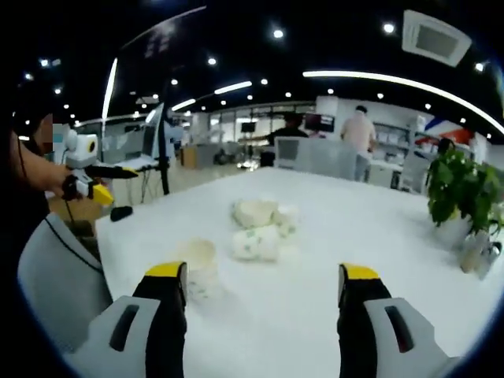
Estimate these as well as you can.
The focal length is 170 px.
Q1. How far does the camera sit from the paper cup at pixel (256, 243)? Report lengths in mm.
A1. 291 mm

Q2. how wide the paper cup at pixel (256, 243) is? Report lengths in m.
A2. 0.084 m

